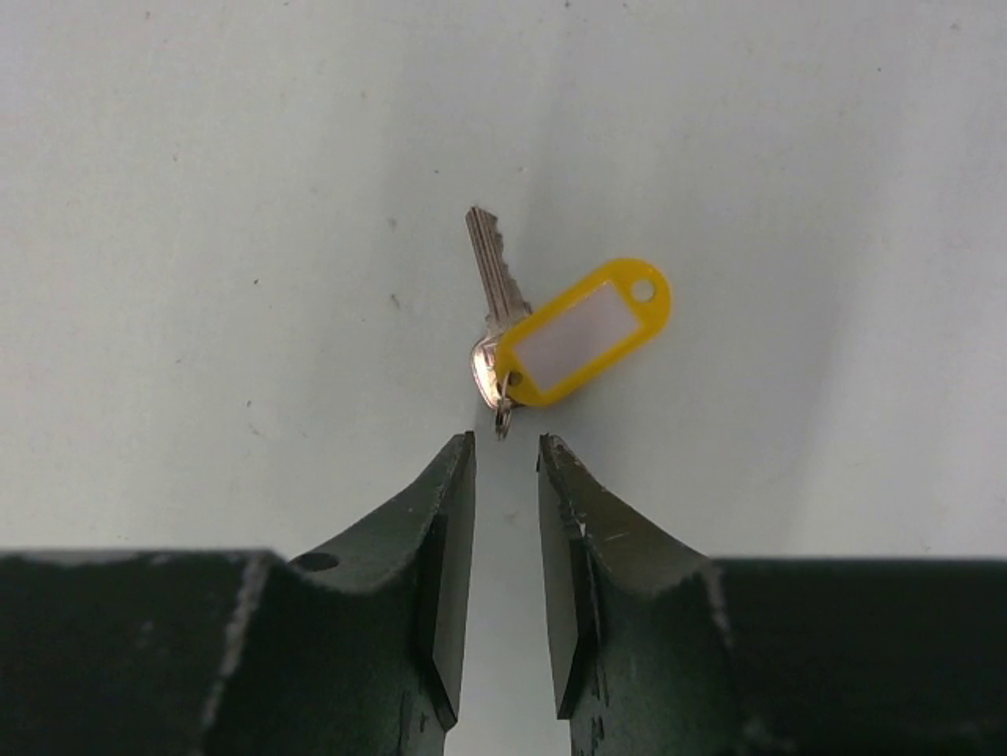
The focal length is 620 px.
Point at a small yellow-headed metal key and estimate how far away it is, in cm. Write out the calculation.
Location: (617, 307)
Edges: (502, 386), (662, 278)
Span in the image = √((662 - 502)² + (386 - 278)²) = 193 px
Actual span ≈ 4.9 cm
Distance from the camera = focal length · actual span / span in the image = 620 · 4.9 / 193 = 15.7 cm
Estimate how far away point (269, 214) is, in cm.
17.2
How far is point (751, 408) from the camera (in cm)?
15.5
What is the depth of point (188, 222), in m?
0.175
